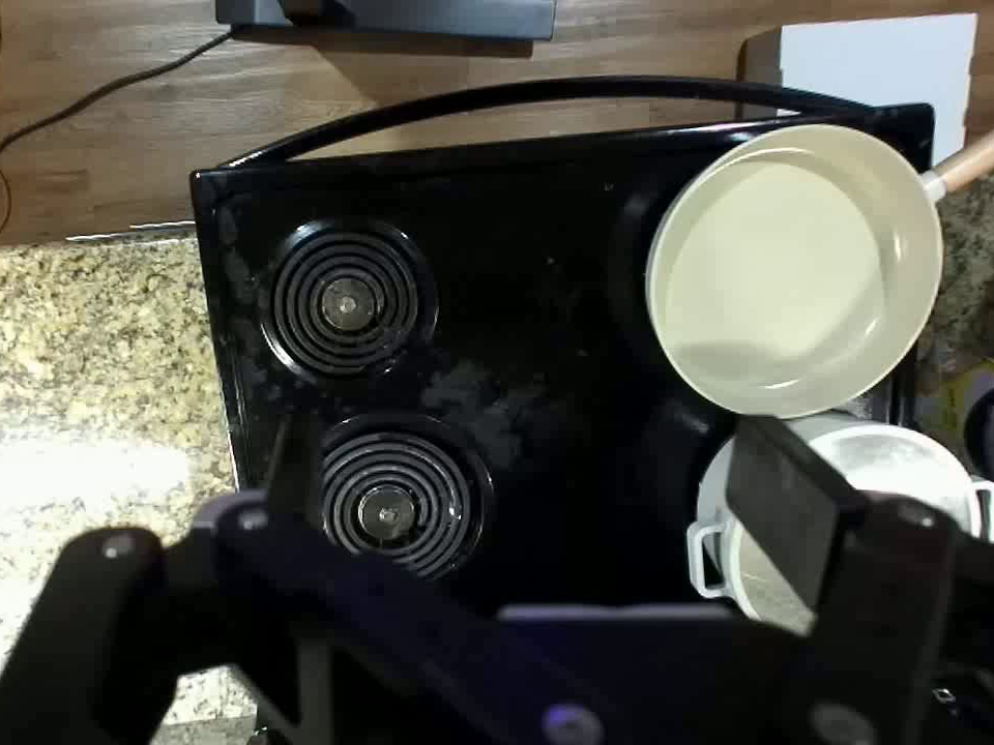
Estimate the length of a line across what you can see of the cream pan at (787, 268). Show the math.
True size ≈ 26.6 cm
Edge pixels: (838, 125), (867, 389)
Apparent size = √((867 − 838)² + (389 − 125)²) = 266 px
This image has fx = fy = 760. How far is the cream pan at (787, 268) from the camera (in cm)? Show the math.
Distance = focal length × true size / apparent size = 760 × 26.6 / 266 = 76.0 cm
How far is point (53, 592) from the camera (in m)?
0.097
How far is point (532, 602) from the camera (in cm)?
88.0
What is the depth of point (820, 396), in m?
0.781
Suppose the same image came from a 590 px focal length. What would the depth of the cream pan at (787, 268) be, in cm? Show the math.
Distance = focal length × true size / apparent size = 590 × 26.6 / 266 = 59.0 cm
